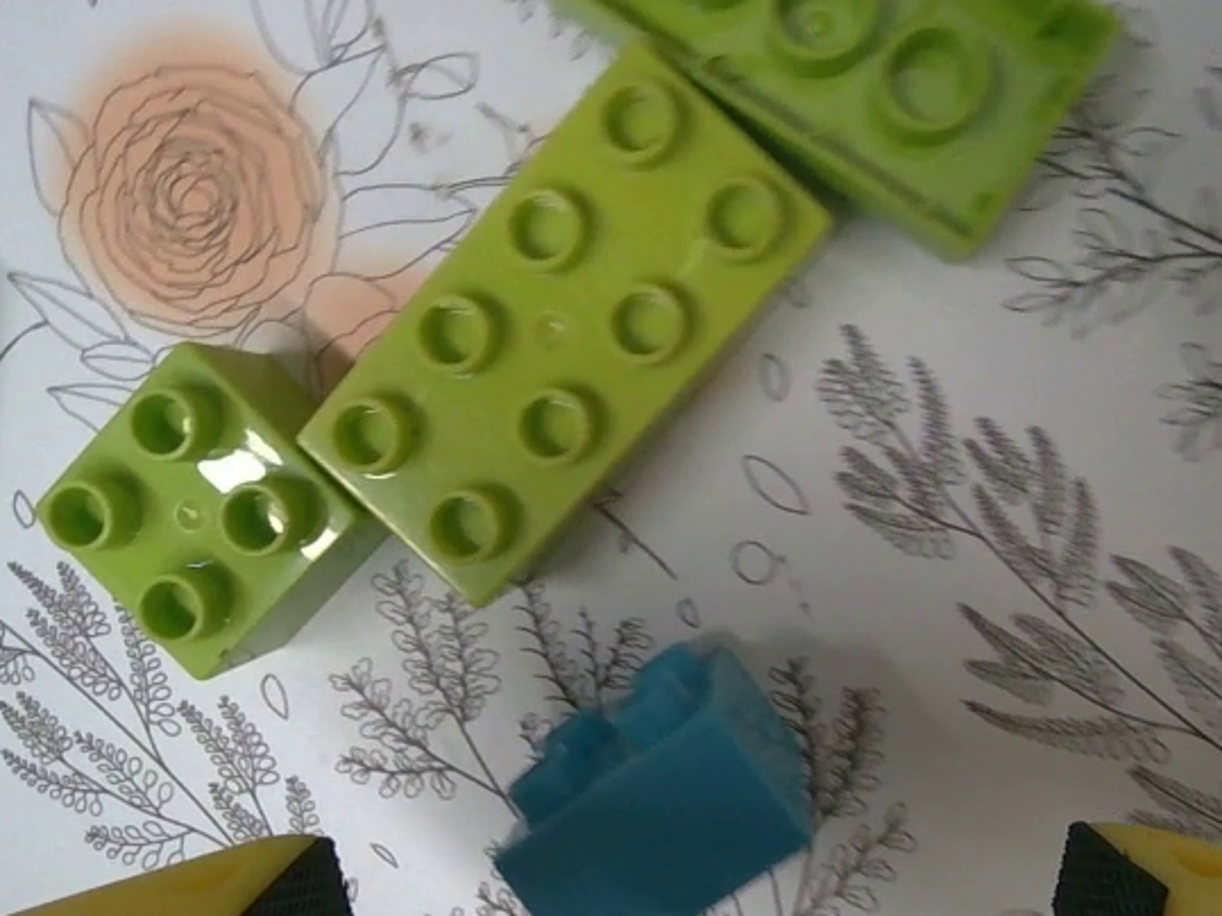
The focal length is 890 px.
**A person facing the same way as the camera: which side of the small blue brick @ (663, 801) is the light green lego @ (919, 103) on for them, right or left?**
right

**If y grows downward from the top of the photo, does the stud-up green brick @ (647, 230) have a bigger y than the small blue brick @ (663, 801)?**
no

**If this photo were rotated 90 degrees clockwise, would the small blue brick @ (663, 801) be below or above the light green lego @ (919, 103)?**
above

